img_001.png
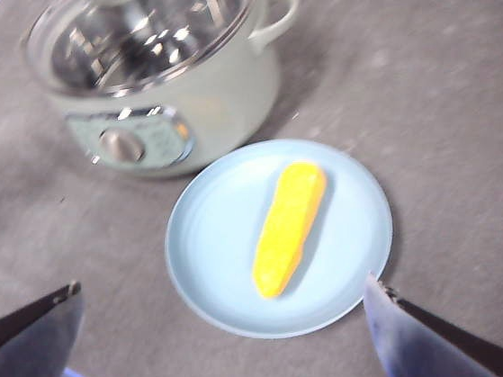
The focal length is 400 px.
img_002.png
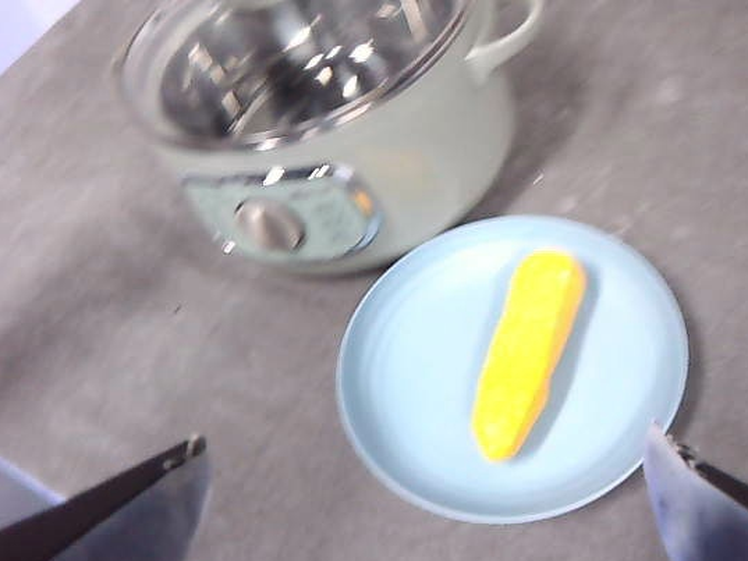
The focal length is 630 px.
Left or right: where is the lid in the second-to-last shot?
Left.
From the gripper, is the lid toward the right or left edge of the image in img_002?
Left.
